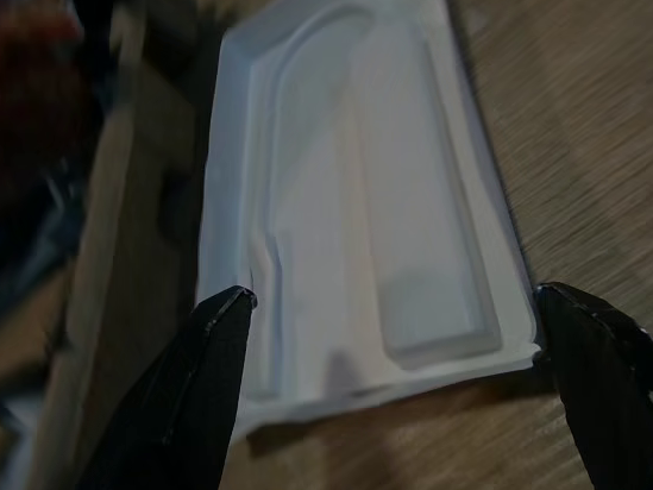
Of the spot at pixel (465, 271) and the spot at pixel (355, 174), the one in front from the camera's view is the spot at pixel (465, 271).
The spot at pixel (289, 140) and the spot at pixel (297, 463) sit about 121mm from each other.
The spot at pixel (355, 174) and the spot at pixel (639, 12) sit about 98mm from each other.
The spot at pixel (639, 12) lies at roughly 136mm from the camera.
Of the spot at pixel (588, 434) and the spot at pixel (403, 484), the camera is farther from the spot at pixel (403, 484).
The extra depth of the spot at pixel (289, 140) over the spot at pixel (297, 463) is 53mm.
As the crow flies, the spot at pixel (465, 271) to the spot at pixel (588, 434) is 53mm.
